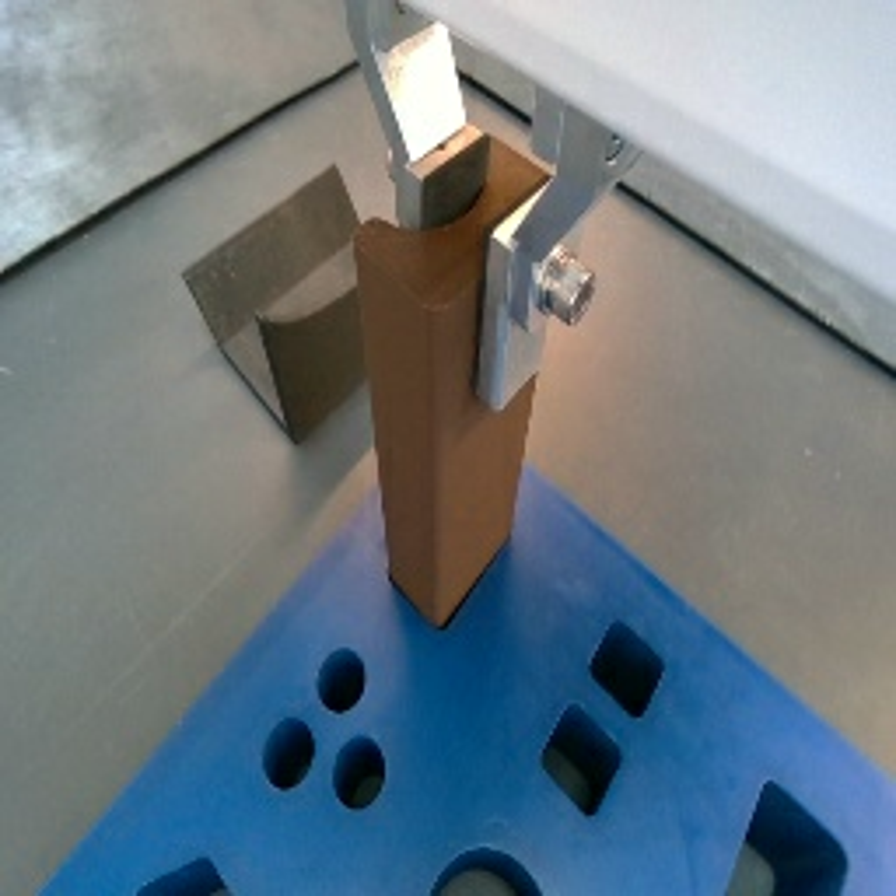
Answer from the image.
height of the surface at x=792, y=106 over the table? 22.5 cm
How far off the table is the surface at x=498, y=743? 5.0 cm
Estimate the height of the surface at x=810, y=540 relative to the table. 0.0 cm
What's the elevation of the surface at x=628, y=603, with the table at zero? 5.0 cm
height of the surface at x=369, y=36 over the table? 20.2 cm
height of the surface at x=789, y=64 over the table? 22.8 cm
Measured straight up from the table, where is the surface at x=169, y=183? 0.0 cm
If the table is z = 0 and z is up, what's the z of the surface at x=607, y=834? 5.0 cm
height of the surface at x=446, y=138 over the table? 18.2 cm
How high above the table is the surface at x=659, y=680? 4.8 cm
